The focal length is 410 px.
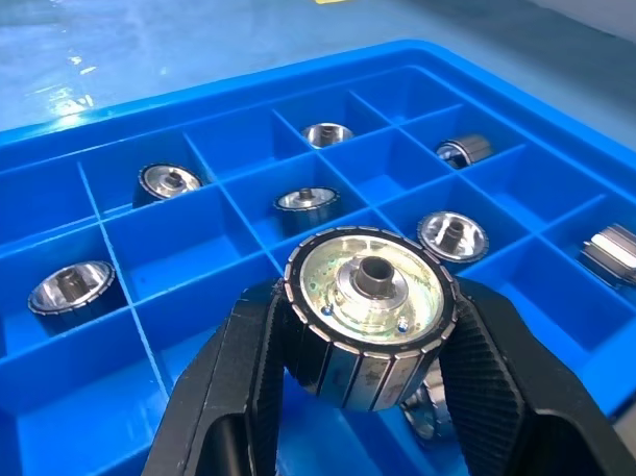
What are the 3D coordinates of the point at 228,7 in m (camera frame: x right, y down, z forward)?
(-0.106, -0.273, 0.485)

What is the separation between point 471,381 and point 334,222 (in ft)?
0.398

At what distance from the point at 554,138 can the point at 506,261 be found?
7.6cm

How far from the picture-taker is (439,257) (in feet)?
0.607

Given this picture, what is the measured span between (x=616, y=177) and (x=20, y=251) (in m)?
0.257

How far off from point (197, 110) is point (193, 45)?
0.241m

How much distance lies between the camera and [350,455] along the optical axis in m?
0.144

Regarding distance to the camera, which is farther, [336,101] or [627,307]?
[336,101]

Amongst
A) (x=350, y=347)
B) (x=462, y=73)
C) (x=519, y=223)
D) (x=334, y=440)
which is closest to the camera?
(x=350, y=347)

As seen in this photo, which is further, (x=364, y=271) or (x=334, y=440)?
(x=334, y=440)

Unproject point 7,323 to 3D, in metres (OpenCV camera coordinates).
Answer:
(-0.130, 0.036, 0.168)

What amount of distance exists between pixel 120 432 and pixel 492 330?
139 mm

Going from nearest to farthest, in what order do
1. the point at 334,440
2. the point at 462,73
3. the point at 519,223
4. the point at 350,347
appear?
the point at 350,347, the point at 334,440, the point at 519,223, the point at 462,73

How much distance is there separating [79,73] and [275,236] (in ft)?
0.910

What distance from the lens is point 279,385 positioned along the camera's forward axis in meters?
0.079

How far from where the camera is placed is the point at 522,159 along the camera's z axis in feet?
0.721

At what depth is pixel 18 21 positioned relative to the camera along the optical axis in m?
0.422

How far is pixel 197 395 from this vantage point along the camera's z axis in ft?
0.201

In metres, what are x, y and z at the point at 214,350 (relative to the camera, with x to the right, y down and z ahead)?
(-0.017, 0.019, 0.068)

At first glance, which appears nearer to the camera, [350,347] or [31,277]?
[350,347]

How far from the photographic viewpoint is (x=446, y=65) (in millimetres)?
250

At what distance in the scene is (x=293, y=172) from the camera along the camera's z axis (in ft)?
0.697

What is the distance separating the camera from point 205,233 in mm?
201
